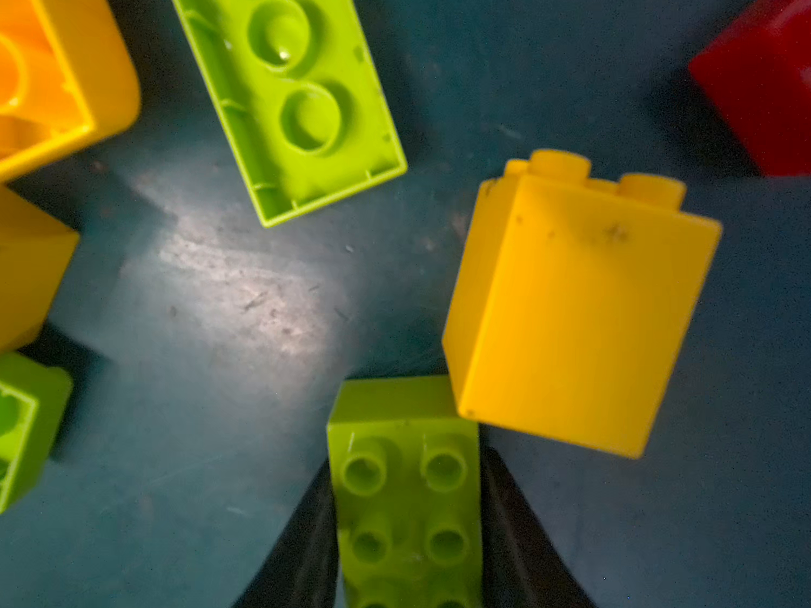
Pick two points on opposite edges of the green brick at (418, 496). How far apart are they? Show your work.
True span ≈ 3.0 cm
Edges: (335, 499), (479, 495)
Span in pixels = sqrt((479 - 335)^2 + (499 - 495)^2) = 144 px
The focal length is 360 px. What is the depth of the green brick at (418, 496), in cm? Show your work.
Distance = focal length * true span / span in pixels = 360 * 3.0 / 144 = 7.5 cm
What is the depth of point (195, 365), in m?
0.096
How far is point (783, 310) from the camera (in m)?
0.087
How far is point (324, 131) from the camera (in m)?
0.079
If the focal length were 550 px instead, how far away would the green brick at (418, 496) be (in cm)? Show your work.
Distance = focal length * true span / span in pixels = 550 * 3.0 / 144 = 11.5 cm
